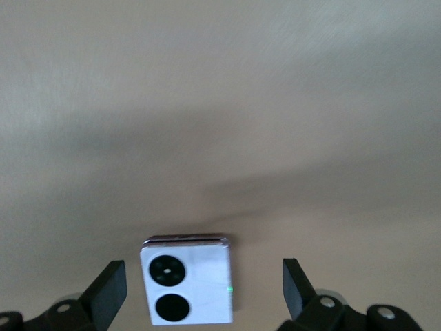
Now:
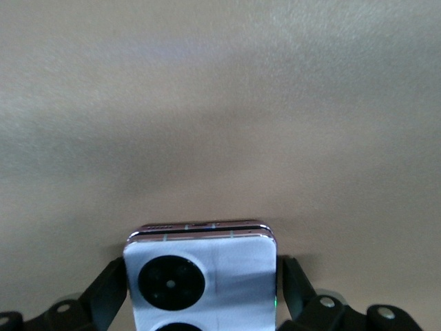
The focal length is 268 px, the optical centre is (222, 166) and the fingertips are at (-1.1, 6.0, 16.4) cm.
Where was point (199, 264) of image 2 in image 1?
[183, 260]
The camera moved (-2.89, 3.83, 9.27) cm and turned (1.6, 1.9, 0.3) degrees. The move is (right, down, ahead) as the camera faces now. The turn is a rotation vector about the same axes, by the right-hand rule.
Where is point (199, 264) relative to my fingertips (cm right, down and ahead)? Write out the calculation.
Same point in image 1: (183, 260)
Lens distortion: small
Without the rotation = (183, 260) rotated by (-1.6, -1.9, -0.3) degrees = (174, 269)
Parallax in x = 174 - 199 = -25 px
Pixels from centre = 174 - 222 = -48 px
Depth = (focal length * move right - pixels from centre * move ahead) / parallax = (268 * (-2.89) - (-48) * 9.27) / (-25) = (-774.52 - (-444.96)) / (-25) = -329.56 / (-25) = 13.2 cm
Right of the camera = (x - centre x) * depth / focal length = (199 - 222) * 13.2 / 268 = -1.1 cm
Down from the camera = (y - centre y) * depth / focal length = (264 - 166) * 13.2 / 268 = 4.8 cm
From the fingertips = (right, down, depth) - fingertips = (-1.1, 4.8, 13.2) - (-1.1, 6.0, 16.4) = (0.0, -1.2, -3.2) cm
Would the fingertips close on that exact spot? maybe
